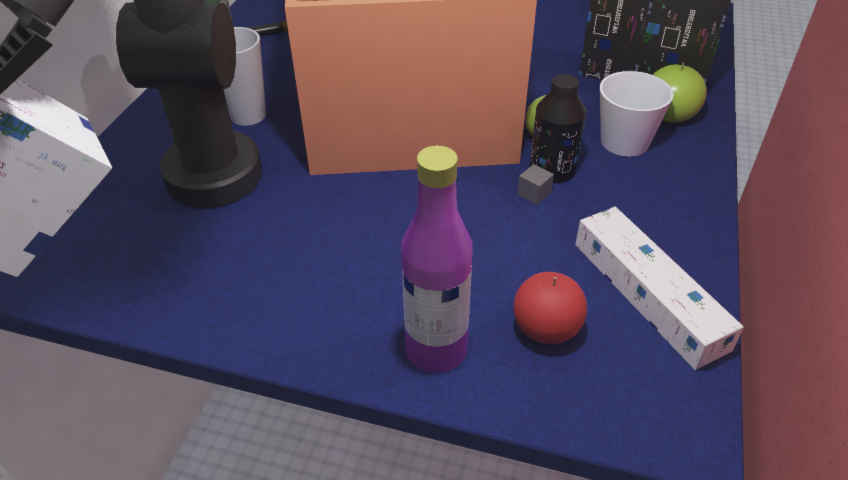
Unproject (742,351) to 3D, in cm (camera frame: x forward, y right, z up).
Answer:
(122.0, 53.1, -18.6)

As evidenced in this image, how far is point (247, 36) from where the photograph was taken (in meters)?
0.940

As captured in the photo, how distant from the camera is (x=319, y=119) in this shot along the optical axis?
0.844 metres

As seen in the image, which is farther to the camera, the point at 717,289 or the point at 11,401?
the point at 11,401

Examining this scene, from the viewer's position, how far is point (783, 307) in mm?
1038

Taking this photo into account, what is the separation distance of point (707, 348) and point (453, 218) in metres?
0.277

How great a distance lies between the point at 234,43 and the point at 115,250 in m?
0.263

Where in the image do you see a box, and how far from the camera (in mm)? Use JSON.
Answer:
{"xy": [658, 288], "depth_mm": 710}

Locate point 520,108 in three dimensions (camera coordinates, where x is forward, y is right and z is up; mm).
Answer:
(855, 113, 154)

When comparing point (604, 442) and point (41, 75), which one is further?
point (41, 75)

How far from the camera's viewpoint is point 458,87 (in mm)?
828

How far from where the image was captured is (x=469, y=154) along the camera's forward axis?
35.28 inches

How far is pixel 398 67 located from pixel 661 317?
382mm

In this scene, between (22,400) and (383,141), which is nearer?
(383,141)

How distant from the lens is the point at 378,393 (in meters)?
0.672

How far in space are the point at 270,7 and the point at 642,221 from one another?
72.8 cm

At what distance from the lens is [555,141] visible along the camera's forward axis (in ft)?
2.759

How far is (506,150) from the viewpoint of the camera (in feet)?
2.940
